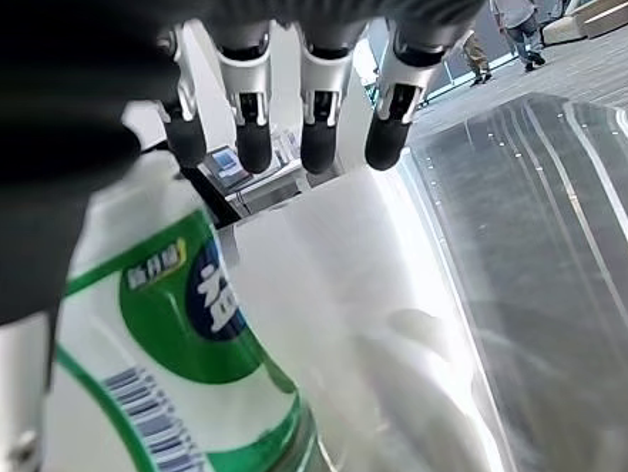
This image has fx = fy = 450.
**Question:** Estimate the true distance between the point at [165, 408] and the point at [564, 452].
**Answer:** 0.149 m

**Question:** Is the point at [165, 408] at less than 0.2 m from the camera?
**Answer:** Yes

**Question:** From where this photo was taken, how far away is the point at [516, 418]?
**Answer:** 0.188 m

**Question:** I need to know: is the point at [123, 395] over 0.064 m from the camera?
**Answer:** Yes

**Question:** Depth reading at the point at [614, 428]?
**Answer:** 0.176 m

**Question:** Depth reading at the point at [33, 297]?
**Answer:** 0.056 m

**Question:** How far back from the lens is the point at [564, 452]?
**Answer:** 0.174 m

